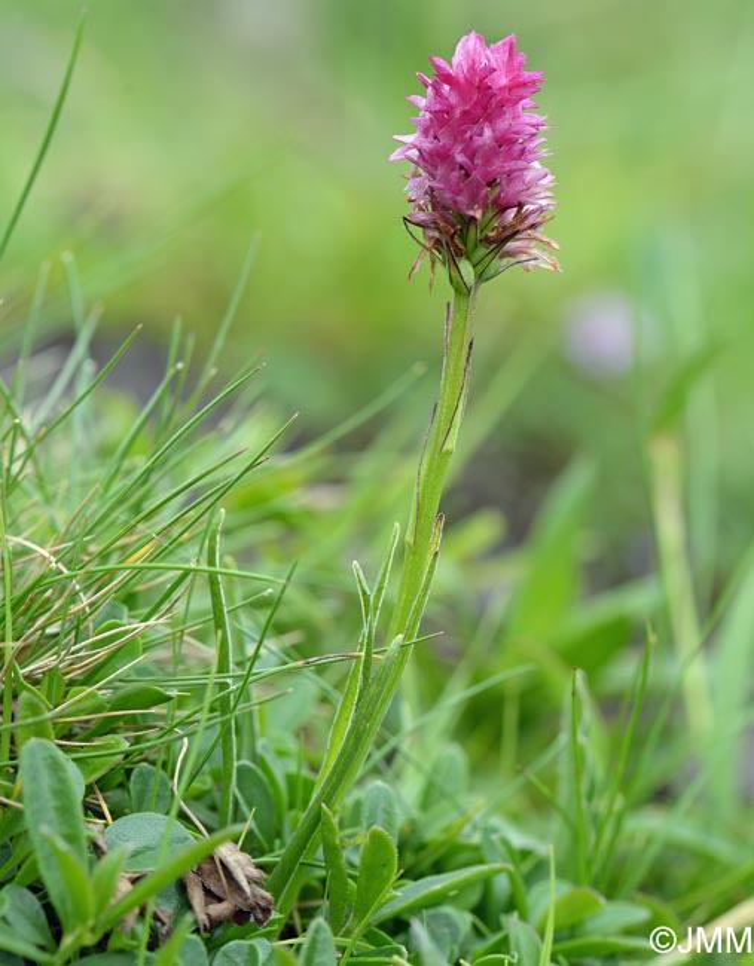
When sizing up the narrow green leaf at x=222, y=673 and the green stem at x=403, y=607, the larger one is the green stem.
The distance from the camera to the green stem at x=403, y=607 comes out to 0.21 m.
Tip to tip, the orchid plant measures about 0.11 m.
